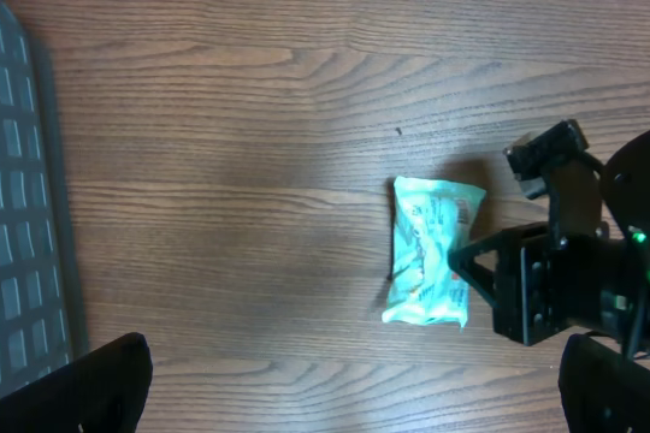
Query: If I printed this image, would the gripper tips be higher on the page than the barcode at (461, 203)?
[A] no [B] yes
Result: [A] no
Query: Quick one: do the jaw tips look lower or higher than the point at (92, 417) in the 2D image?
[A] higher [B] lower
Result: [A] higher
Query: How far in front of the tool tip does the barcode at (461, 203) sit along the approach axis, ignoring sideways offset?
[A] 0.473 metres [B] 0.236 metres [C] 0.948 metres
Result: [B] 0.236 metres
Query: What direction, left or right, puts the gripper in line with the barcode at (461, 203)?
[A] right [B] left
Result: [A] right
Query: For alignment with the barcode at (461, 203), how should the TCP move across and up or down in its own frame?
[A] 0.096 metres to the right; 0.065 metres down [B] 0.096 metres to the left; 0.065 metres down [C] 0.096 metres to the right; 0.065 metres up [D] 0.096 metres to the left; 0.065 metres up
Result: [A] 0.096 metres to the right; 0.065 metres down
